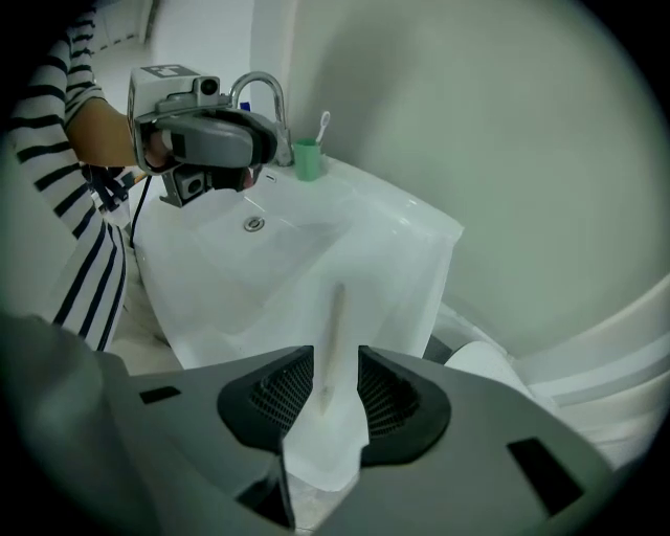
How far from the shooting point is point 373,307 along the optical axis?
23.3 cm

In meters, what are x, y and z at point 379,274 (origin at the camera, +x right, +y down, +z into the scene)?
(0.075, 0.012, 0.268)

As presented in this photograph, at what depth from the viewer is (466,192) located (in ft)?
1.073

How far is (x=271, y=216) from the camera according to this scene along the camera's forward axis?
1.582 feet

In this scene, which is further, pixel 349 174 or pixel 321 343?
pixel 349 174

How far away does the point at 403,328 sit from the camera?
210 millimetres

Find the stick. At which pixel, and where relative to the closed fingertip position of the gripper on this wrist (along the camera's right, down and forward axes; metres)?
(336,325), offset (0.008, 0.027, 0.106)

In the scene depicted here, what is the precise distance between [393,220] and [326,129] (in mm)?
423

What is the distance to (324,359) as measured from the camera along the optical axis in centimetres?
18.7

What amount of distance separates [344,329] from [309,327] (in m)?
0.049

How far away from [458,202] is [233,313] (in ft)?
2.097

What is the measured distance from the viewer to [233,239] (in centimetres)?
42.1

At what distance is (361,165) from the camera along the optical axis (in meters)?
0.475

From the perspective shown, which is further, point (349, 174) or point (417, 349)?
point (349, 174)

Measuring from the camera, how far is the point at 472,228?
1.216ft

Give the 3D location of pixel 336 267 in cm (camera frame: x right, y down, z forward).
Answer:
(0.1, -0.1, 26.4)

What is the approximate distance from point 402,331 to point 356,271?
0.119m

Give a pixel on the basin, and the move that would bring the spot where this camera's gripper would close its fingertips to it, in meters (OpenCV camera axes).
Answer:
(298,241), offset (-0.097, -0.128, 0.325)

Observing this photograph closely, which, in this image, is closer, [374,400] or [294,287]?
[374,400]
